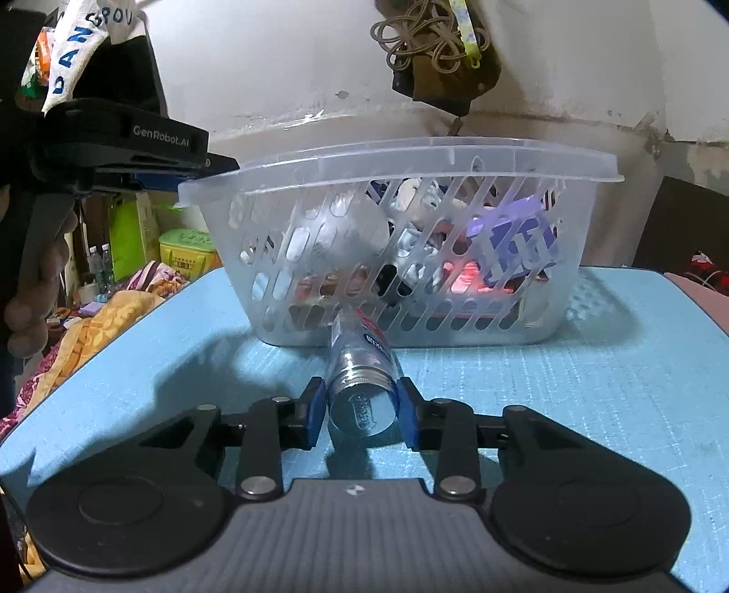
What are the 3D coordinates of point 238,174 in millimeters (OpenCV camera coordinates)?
(-67, -72, 167)

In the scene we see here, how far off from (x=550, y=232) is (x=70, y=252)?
5.704ft

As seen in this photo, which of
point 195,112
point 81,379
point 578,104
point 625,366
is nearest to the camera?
point 625,366

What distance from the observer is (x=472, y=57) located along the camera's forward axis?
59.6 centimetres

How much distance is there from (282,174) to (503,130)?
3.279 ft

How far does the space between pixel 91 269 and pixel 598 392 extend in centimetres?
166.4

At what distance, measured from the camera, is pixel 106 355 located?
0.250 m

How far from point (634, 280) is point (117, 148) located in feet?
1.417

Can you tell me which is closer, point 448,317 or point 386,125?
point 448,317

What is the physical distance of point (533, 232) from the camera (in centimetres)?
17.3

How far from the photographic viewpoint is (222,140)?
0.997 metres

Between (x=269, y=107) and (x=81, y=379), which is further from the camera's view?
(x=269, y=107)

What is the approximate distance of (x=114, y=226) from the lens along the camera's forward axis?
0.929 meters

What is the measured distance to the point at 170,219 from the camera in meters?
1.123

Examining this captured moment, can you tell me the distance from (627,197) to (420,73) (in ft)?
2.837

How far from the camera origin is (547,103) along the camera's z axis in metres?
0.822

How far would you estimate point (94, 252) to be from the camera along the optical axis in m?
1.109

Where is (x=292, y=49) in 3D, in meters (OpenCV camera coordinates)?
(-0.218, -0.818, 0.839)

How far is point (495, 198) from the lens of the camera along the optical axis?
162 mm

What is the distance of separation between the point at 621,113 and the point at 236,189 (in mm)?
1290

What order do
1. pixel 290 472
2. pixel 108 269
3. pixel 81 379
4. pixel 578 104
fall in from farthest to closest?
pixel 108 269 → pixel 578 104 → pixel 81 379 → pixel 290 472

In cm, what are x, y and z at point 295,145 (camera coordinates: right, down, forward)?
(-20.9, -51.4, 99.1)

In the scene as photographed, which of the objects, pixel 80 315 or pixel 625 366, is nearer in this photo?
pixel 625 366
